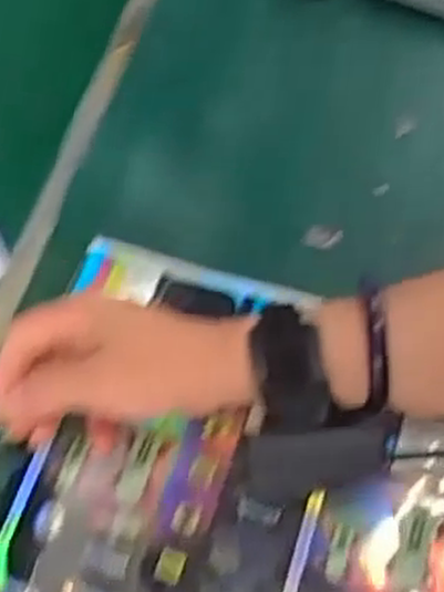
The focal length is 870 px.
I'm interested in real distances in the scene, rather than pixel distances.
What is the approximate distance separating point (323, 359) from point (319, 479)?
0.065 metres

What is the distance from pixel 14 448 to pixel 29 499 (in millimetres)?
27

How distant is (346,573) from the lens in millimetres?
440

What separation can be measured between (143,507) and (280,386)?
100mm

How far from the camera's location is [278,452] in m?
0.437

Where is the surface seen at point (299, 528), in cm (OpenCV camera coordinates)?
(3.9, 11.6, 45.0)

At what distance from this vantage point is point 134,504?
468 mm

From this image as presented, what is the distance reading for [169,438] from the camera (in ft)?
1.561

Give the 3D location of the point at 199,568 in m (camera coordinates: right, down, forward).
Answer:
(-0.011, 0.135, 0.451)

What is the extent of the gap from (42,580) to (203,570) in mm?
80

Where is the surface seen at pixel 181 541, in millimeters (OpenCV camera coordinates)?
(-20, 124, 456)

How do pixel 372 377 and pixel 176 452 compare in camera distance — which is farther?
pixel 176 452

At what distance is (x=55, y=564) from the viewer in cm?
45.8

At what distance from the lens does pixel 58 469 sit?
1.563 ft

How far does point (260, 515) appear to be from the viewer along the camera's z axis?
45.5 cm

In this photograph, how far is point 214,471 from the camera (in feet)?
1.526

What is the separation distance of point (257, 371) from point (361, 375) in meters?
0.051

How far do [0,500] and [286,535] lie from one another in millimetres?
148

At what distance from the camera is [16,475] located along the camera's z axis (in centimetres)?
47.1
